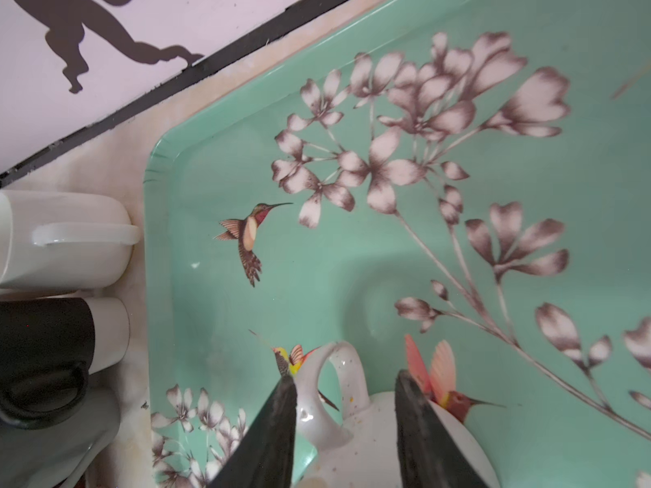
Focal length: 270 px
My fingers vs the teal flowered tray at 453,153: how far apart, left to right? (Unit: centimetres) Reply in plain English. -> The lateral move that lines the hand up with the teal flowered tray at 453,153 is 6.2cm to the right.
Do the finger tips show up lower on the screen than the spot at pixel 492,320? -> Yes.
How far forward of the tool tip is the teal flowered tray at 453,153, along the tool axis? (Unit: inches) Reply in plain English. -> The gripper's remaining advance to be level with the teal flowered tray at 453,153 is 3.5in.
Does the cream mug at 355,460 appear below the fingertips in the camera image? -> Yes.
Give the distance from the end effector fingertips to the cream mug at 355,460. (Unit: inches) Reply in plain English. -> The distance from the fingertips to the cream mug at 355,460 is 1.5in.
